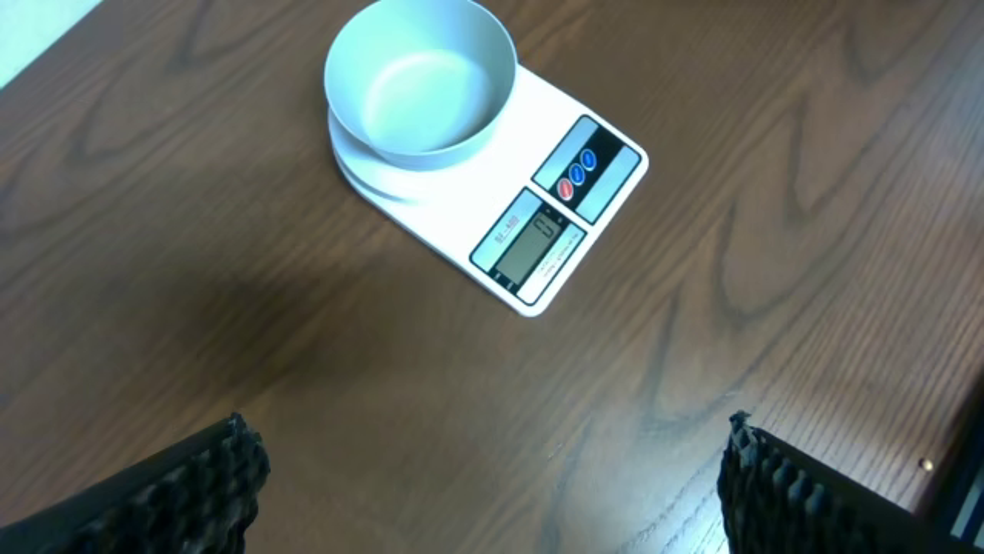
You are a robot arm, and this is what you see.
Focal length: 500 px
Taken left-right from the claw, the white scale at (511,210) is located 1.0 centimeters to the right.
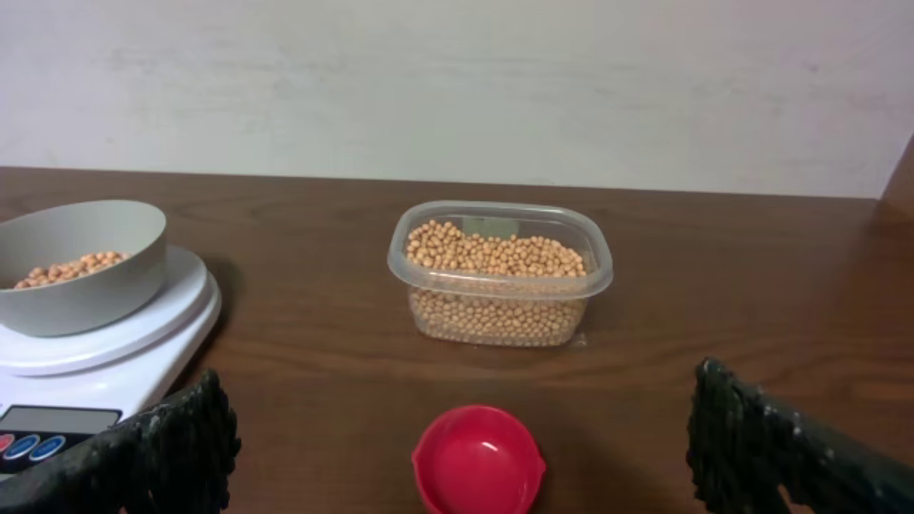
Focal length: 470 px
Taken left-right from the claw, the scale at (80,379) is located 23.2 centimeters to the left.
